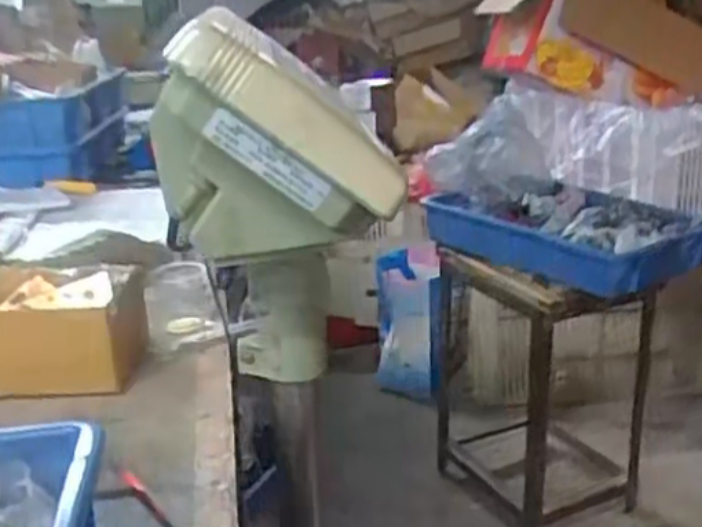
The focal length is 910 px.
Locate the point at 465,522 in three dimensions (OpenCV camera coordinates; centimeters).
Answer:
(20.3, 45.8, 157.6)

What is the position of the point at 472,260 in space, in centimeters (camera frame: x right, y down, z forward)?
(19.9, -0.5, 146.8)

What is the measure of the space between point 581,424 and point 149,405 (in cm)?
134.9

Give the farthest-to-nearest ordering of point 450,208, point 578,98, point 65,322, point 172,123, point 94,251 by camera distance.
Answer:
point 578,98 > point 450,208 > point 94,251 > point 65,322 > point 172,123

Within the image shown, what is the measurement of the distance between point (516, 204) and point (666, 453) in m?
0.601

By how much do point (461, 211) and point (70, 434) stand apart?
1.115 m

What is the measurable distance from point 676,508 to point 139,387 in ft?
3.914

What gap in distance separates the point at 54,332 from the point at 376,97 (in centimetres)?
221.4

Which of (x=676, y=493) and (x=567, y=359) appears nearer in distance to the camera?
(x=676, y=493)

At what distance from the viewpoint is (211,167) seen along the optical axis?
529mm

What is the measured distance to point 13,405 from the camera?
0.691 metres

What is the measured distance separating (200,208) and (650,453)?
1403 mm

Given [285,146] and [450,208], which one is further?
[450,208]

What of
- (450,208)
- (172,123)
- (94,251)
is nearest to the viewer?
(172,123)

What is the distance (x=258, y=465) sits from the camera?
1.652 m

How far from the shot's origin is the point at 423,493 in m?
1.650

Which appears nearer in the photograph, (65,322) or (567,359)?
(65,322)

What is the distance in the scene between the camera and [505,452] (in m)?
1.786

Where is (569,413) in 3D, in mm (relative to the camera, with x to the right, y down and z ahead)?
(458, 315, 1868)

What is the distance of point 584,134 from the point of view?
1.728 metres

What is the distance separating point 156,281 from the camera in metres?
0.818

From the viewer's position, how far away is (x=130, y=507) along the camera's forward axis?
0.543 m

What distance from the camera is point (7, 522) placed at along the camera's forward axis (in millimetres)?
465
